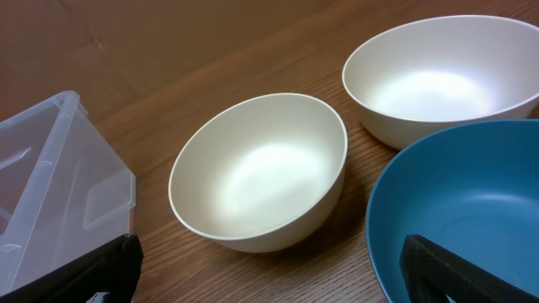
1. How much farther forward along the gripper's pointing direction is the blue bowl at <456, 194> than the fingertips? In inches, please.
4in
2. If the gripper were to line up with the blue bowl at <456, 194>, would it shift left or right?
right
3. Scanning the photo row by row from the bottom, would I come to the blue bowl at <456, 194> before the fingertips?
no
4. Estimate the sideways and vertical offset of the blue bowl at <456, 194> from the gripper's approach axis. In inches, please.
6in to the right and 2in down
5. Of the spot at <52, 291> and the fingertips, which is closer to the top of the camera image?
the fingertips
